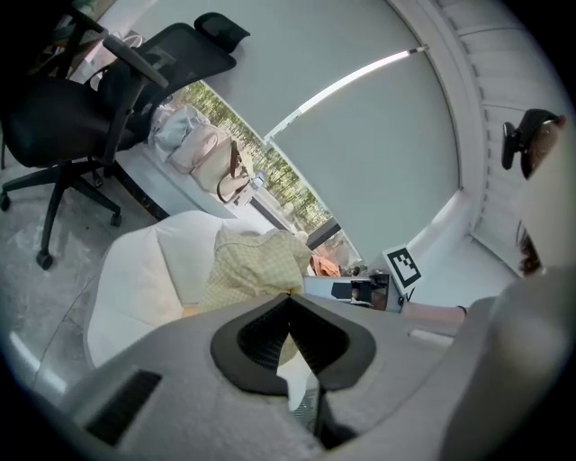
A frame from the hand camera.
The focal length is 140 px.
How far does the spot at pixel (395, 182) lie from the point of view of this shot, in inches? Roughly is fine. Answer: 36
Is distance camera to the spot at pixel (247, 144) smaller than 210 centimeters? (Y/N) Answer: Y
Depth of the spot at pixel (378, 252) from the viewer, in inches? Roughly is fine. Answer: 51
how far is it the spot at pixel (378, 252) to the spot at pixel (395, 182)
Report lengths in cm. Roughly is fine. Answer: 75
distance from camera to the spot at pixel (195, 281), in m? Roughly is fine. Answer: 0.41
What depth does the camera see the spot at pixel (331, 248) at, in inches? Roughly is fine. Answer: 62
